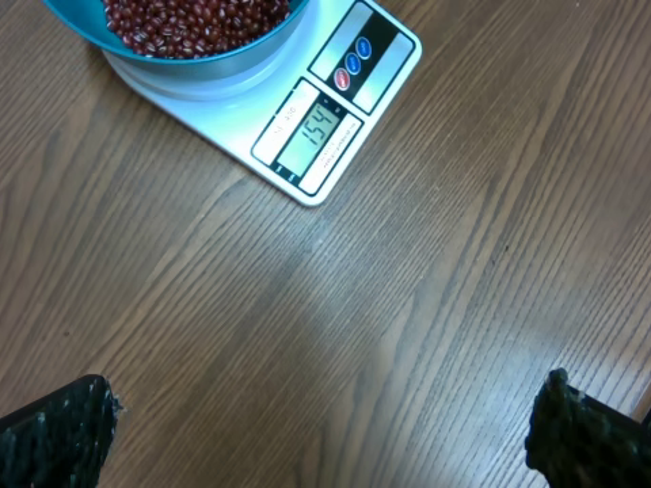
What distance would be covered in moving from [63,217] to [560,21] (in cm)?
41.4

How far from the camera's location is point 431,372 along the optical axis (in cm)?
32.8

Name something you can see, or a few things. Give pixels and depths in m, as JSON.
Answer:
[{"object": "desk", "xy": [438, 271], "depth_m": 0.333}]

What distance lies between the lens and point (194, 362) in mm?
314

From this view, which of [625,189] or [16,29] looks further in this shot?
[625,189]

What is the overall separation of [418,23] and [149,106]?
215 mm

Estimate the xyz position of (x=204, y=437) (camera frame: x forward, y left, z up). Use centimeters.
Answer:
(31.1, 8.6, -13.7)

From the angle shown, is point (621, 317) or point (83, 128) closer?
point (83, 128)

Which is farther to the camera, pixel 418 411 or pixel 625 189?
pixel 625 189

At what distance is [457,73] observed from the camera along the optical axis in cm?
34.4

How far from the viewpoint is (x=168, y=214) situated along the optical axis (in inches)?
12.58

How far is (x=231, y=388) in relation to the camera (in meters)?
0.315

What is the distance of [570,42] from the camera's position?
1.161ft

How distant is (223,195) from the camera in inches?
12.74

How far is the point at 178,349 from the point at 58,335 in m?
0.083

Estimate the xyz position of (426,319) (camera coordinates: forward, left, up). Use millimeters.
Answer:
(330, -76, -56)

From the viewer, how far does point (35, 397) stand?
0.304 meters
